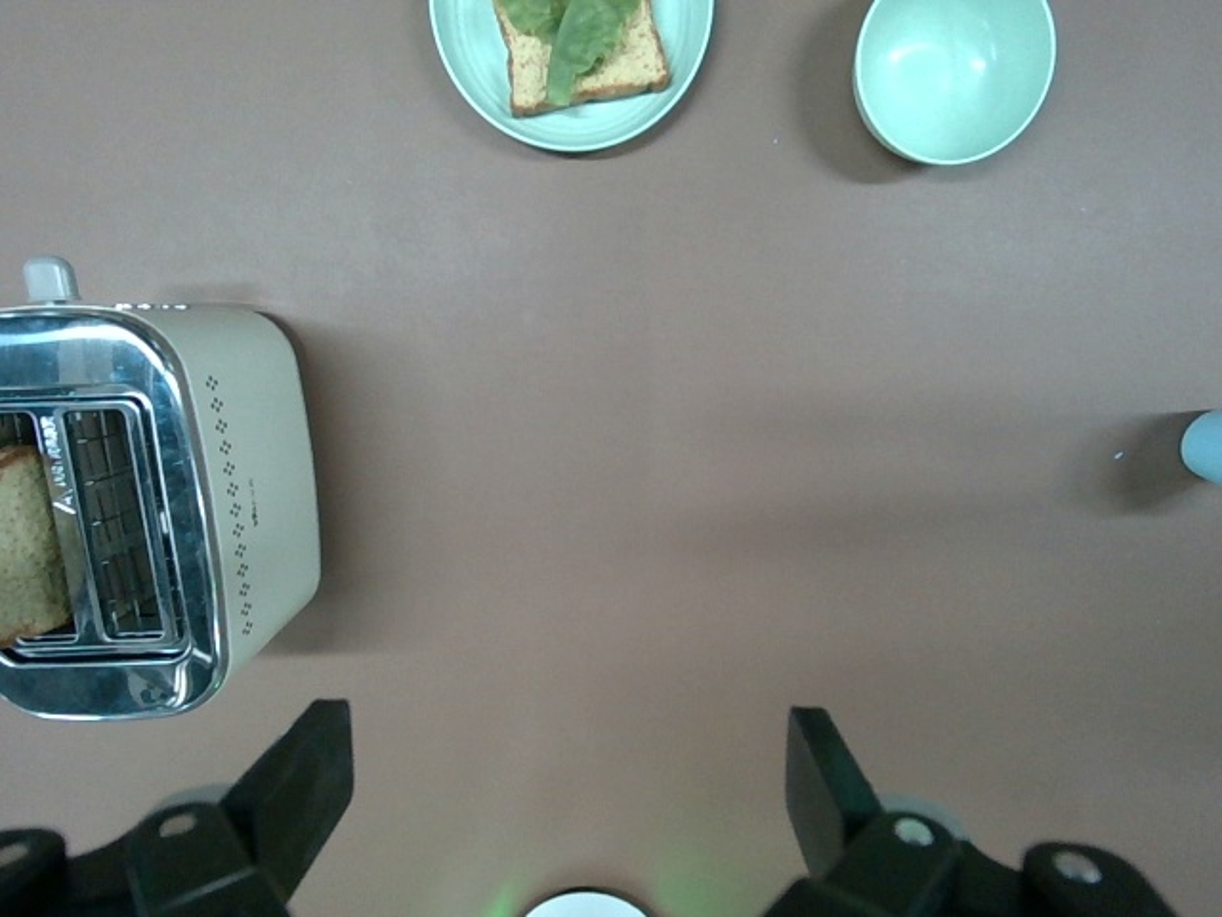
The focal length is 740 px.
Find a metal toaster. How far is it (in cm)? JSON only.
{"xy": [163, 411], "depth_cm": 41.8}
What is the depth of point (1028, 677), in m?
0.650
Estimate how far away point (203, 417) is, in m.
0.436
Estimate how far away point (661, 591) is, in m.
0.629
